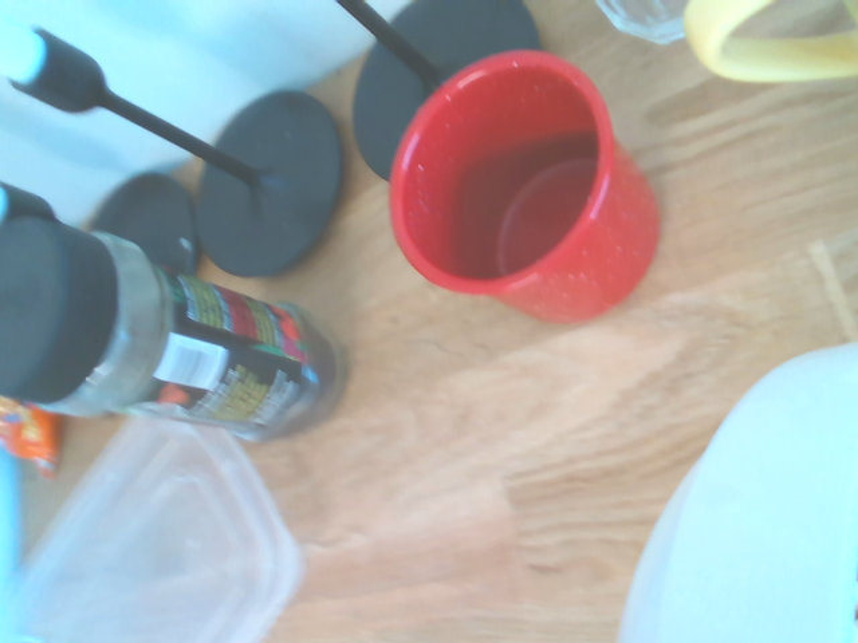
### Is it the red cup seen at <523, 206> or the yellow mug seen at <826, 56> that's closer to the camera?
The yellow mug

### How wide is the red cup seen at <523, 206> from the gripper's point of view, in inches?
3.2 inches

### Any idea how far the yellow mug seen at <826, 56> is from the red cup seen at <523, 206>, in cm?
13.3 centimetres

